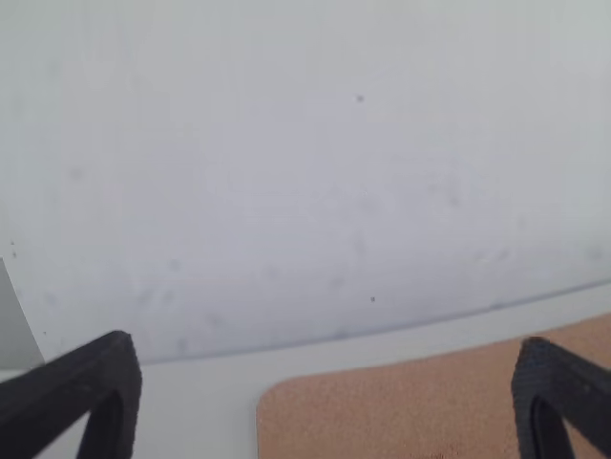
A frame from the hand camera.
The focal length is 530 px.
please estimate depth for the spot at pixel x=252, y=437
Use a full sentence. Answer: The camera's distance to the spot at pixel x=252, y=437 comes out to 38.9 centimetres.
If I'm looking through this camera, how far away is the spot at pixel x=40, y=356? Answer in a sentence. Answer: The spot at pixel x=40, y=356 lies at roughly 78.8 centimetres from the camera.
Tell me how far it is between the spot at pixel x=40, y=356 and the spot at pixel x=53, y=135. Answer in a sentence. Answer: The Euclidean distance from the spot at pixel x=40, y=356 to the spot at pixel x=53, y=135 measures 41.3 centimetres.
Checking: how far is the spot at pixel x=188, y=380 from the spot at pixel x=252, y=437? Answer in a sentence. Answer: As the crow flies, the spot at pixel x=188, y=380 to the spot at pixel x=252, y=437 is 10.1 centimetres.
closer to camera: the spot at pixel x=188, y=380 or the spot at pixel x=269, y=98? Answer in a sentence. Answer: Of the spot at pixel x=188, y=380 and the spot at pixel x=269, y=98, the shallower in depth is the spot at pixel x=188, y=380.
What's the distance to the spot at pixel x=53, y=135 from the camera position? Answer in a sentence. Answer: The distance from the camera to the spot at pixel x=53, y=135 is 62.2 centimetres.
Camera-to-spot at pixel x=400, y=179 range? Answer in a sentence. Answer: In this image, the depth of the spot at pixel x=400, y=179 is roughly 71.5 centimetres.
